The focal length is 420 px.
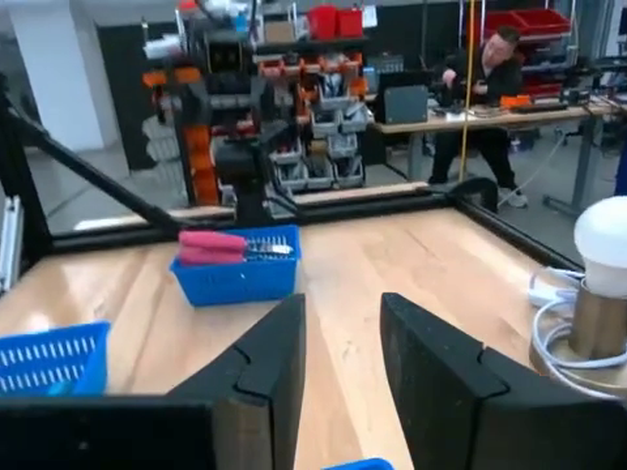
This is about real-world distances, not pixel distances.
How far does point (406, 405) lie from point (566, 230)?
3.00 meters

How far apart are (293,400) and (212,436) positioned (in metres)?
0.04

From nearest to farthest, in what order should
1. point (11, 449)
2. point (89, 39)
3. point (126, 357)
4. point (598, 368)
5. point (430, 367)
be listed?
point (11, 449)
point (430, 367)
point (598, 368)
point (126, 357)
point (89, 39)

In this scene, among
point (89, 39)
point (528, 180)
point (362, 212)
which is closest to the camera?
point (362, 212)

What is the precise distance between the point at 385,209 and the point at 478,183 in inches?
6.90

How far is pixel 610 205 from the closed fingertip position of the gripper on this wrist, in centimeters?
30.2

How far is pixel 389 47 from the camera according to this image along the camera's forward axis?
3755 mm

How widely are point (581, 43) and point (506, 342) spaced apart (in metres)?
4.77

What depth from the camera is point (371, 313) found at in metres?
0.47

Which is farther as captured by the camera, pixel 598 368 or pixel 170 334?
pixel 170 334

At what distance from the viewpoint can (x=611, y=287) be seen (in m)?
0.33

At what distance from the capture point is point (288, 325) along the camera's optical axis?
8.4 centimetres

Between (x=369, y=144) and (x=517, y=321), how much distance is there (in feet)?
6.60

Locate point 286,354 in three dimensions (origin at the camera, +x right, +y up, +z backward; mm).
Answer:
(-5, -20, -72)

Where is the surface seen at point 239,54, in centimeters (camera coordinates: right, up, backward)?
(-9.6, 23.5, -54.8)

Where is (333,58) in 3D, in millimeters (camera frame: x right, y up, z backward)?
(100, 886, -2125)

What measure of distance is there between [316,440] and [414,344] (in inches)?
10.64

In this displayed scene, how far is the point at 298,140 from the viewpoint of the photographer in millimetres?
2284

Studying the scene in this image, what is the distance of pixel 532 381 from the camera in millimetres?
63

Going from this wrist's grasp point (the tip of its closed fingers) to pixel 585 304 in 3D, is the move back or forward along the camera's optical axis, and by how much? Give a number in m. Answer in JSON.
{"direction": "forward", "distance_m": 0.236}

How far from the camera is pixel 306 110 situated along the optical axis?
7.229ft

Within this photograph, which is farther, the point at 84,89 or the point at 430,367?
the point at 84,89

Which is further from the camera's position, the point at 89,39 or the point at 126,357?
the point at 89,39

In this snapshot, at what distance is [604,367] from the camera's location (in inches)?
13.46

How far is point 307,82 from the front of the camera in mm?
2157

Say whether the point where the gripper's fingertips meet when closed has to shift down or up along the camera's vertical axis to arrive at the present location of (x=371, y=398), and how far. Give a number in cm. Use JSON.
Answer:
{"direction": "down", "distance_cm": 11.7}

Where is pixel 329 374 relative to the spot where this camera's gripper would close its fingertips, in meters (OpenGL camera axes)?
(0.007, -0.107, -0.275)
